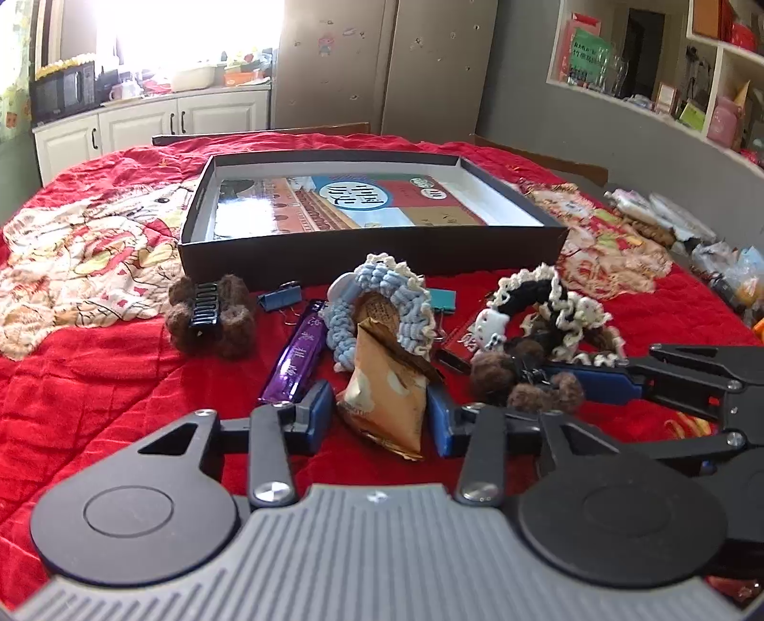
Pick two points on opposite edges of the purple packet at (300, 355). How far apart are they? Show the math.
True size ≈ 2.0 cm
Edges: (284, 347), (317, 363)
Size in pixels = √((317 − 284)² + (363 − 347)²) = 37 px
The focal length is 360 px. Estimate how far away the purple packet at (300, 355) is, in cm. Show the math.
Distance from the camera = focal length × true size ÷ size in pixels = 360 × 2.0 ÷ 37 = 19.5 cm
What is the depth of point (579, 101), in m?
0.988
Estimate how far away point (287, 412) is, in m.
0.107
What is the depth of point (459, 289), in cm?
26.1
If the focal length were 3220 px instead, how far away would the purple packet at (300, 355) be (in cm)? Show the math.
Distance from the camera = focal length × true size ÷ size in pixels = 3220 × 2.0 ÷ 37 = 174.1 cm
